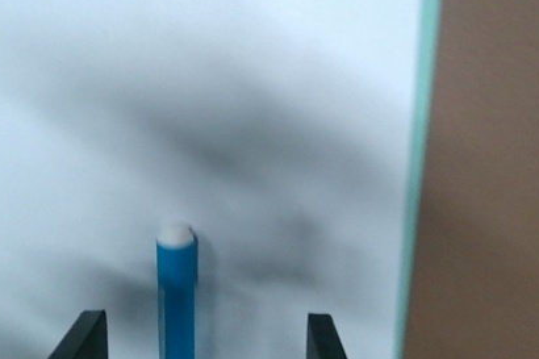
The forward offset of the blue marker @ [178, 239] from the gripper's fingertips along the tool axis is 51 millimetres.
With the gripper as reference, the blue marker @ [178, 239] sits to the left.
